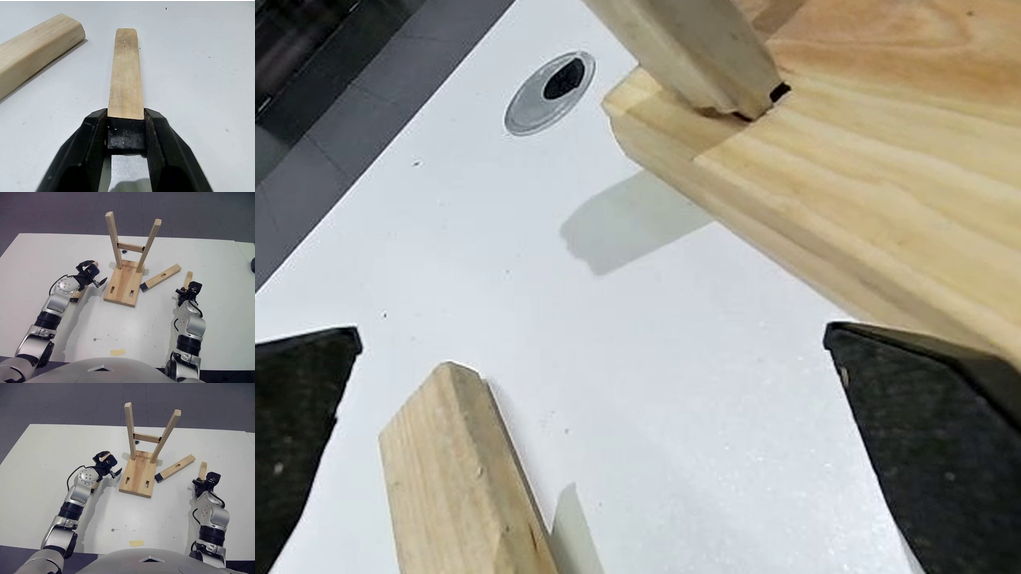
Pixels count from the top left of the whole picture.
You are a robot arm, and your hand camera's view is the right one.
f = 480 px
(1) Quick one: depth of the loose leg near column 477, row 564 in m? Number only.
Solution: 0.121
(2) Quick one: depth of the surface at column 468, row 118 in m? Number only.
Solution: 0.343
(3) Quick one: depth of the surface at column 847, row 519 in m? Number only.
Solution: 0.102
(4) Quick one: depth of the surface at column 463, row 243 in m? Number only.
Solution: 0.266
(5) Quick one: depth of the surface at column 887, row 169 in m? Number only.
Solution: 0.122
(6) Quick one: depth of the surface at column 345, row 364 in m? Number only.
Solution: 0.091
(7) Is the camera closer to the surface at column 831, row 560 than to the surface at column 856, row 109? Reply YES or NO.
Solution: YES
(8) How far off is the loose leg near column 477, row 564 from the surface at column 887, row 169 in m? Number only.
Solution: 0.144
